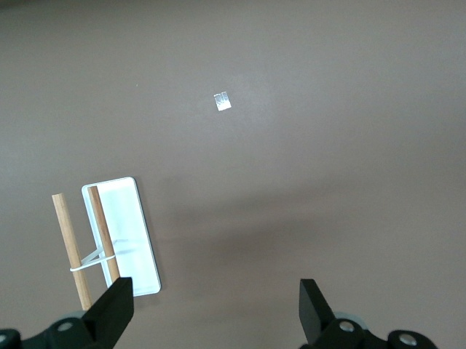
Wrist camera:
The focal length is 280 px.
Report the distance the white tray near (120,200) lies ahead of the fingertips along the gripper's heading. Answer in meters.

0.376

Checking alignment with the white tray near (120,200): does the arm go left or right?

left

